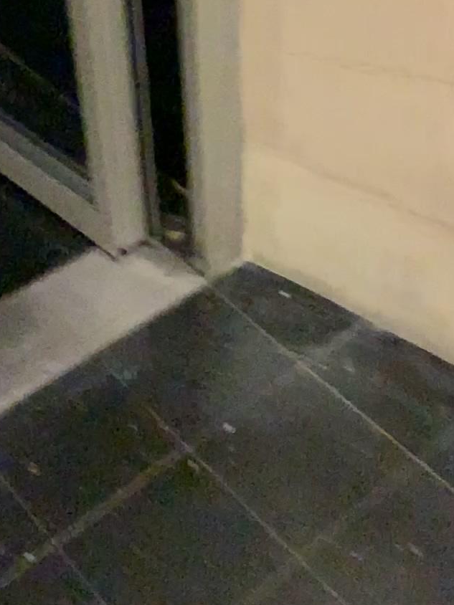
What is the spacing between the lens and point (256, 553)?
1.35 meters

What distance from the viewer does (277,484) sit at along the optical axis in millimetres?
1410

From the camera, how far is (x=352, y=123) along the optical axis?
1.37 metres

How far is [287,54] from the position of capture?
1.36 m

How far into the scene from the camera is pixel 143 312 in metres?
1.62

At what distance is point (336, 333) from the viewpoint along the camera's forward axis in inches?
61.9

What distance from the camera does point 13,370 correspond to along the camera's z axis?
1547mm

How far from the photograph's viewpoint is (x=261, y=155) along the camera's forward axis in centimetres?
149
